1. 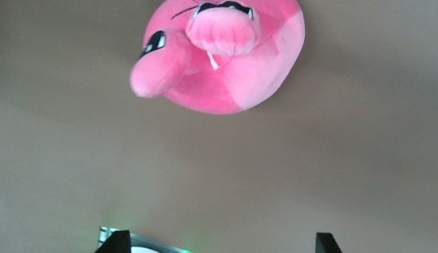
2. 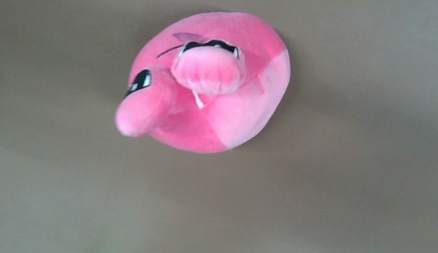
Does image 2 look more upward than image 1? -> yes
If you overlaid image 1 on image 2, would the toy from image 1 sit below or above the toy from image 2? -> above
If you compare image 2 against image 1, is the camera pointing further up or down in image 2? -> up
